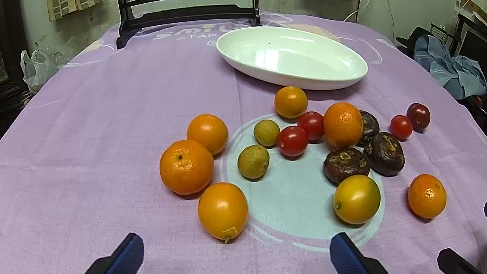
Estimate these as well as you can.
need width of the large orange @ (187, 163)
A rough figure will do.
4 cm
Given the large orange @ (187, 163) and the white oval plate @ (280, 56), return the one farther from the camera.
The white oval plate
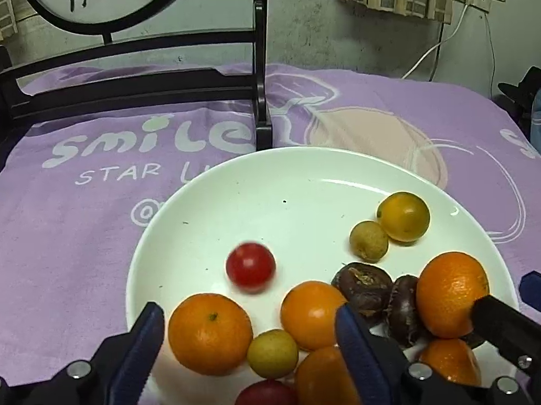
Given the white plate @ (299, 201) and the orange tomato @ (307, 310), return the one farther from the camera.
The white plate
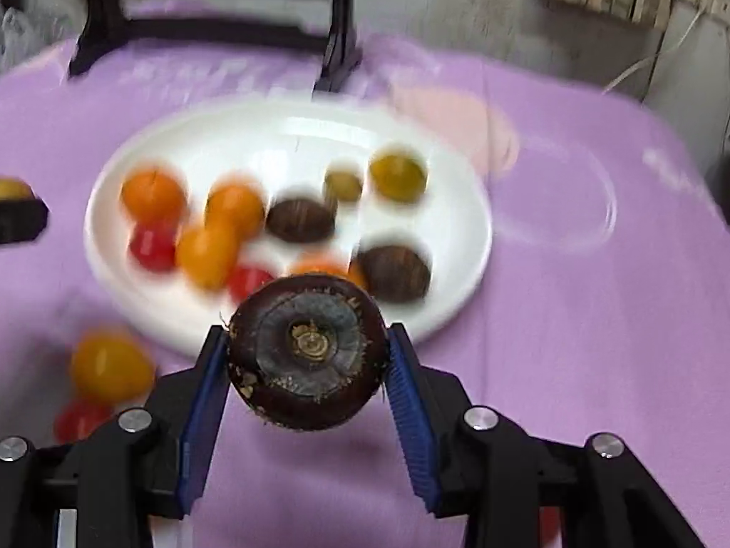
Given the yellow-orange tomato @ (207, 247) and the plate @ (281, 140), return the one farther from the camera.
The plate
